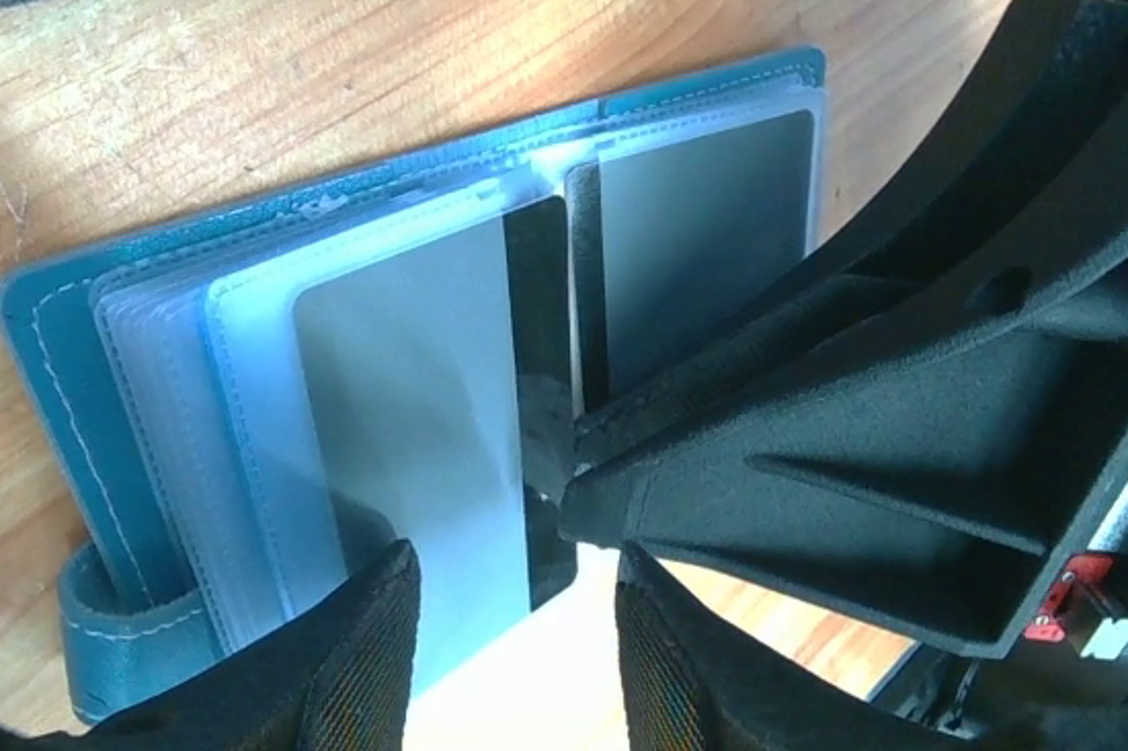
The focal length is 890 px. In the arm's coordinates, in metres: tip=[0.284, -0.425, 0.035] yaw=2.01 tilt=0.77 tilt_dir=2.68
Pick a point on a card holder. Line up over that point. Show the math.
Card holder: at (320, 360)
Going straight down, the gripper lands at: (464, 516)
Offset right in the image: about -0.027 m
Offset up in the image: about 0.036 m
Image right, in the arm's axes = (cos(yaw), sin(yaw)) = (cos(2.01), sin(2.01)) = (-0.425, 0.905)
Image up, in the arm's axes = (-sin(yaw), cos(yaw)) = (-0.905, -0.425)
Move = offset right * image right + offset up * image up = -0.027 * (-0.425, 0.905) + 0.036 * (-0.905, -0.425) = (-0.021, -0.040) m
Goal = tip + move = (0.284, -0.425) + (-0.021, -0.040) = (0.263, -0.465) m
Distance to move = sqrt((-0.021)^2 + (-0.040)^2) = 0.045 m
Lined up before the move (within 0.02 m)? 0.045 >= 0.02, so no
